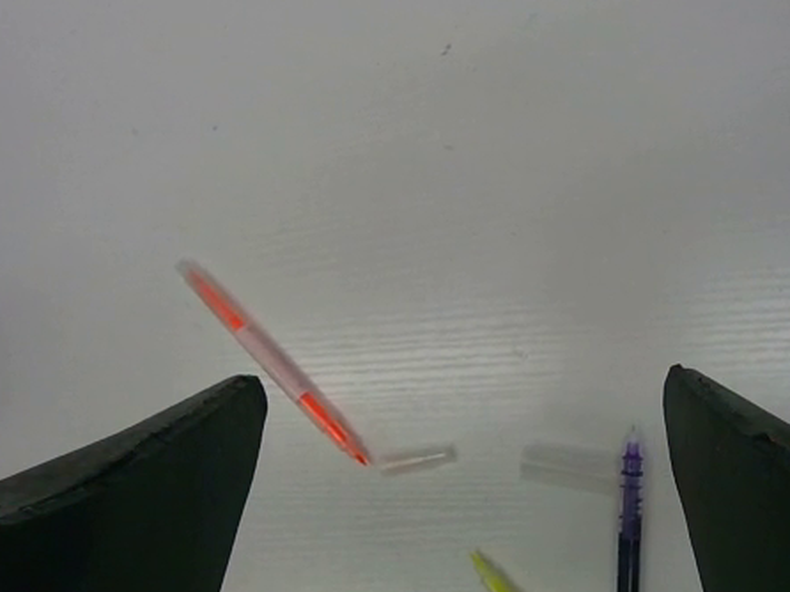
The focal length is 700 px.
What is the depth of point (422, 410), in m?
0.33
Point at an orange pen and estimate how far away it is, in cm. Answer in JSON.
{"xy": [245, 328], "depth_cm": 35.3}
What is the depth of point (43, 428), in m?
0.37
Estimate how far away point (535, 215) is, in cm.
32.5
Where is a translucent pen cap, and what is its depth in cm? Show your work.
Pixel: (580, 468)
Endpoints: (521, 458), (617, 474)
Size in the image = √((617 − 521)² + (474 − 458)²) = 97 px
True size ≈ 4.2 cm
Depth = focal length × true size ÷ size in the image = 700 × 4.2 ÷ 97 = 30.3 cm
